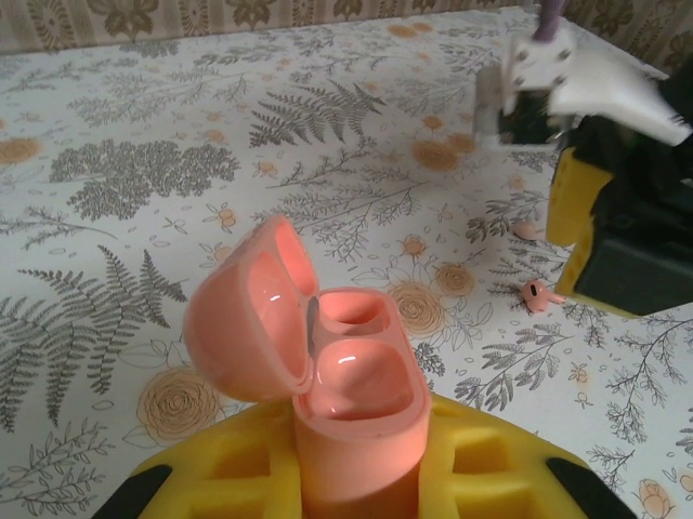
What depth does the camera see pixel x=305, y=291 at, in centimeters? 9.2 centimeters
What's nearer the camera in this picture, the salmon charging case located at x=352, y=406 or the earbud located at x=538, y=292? the salmon charging case
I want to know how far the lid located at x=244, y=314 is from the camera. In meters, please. 0.062 meters
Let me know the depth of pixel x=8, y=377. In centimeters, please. 20.8 centimeters
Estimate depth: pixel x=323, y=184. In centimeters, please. 33.7 centimeters
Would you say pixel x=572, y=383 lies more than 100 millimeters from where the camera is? yes
